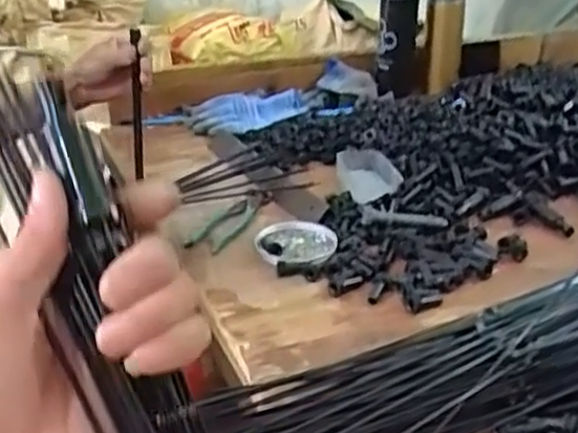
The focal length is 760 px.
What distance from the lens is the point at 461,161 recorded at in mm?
979

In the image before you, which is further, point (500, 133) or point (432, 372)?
point (500, 133)

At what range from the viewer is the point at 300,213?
36.05 inches

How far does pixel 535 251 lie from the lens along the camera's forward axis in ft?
2.763

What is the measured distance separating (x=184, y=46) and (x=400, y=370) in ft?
5.933

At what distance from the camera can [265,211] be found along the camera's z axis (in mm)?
930

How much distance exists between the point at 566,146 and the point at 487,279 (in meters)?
0.301

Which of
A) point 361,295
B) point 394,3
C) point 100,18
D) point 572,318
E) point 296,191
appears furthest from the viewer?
point 100,18

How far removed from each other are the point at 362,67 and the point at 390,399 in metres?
0.836

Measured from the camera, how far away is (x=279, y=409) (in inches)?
22.52

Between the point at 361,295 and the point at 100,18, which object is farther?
the point at 100,18

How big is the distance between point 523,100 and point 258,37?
1.230m

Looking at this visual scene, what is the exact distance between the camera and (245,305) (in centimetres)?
74.6

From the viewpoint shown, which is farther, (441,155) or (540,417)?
(441,155)

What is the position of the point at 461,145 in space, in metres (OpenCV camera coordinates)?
(0.223, -0.093, 1.008)

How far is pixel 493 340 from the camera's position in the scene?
2.059 feet

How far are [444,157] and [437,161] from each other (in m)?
0.015

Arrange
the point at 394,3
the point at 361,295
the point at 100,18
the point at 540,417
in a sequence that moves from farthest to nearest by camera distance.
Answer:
the point at 100,18, the point at 394,3, the point at 361,295, the point at 540,417

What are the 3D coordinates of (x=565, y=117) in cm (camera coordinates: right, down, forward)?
(37.5, -13.4, 106.2)

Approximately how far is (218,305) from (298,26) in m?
1.721

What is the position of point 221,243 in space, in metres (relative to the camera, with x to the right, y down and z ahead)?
(-0.076, 0.031, 0.853)

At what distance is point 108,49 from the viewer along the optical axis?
0.888 m

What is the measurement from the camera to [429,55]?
4.282ft
